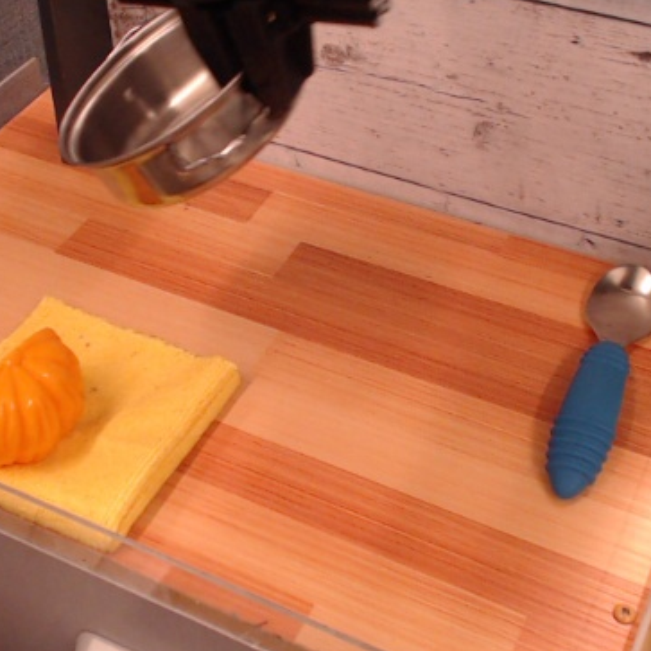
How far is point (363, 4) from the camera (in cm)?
33.2
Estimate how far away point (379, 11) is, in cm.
33.9
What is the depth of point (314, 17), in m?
0.347
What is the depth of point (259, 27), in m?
0.348
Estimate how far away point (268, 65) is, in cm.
36.2
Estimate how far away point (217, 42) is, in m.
0.364
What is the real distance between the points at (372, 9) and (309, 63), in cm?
5.6
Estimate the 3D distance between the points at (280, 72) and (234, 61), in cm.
2.1
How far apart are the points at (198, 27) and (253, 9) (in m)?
0.027
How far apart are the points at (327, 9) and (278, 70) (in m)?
0.029
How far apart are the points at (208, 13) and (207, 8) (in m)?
0.002
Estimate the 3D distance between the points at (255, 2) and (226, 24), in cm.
2.7
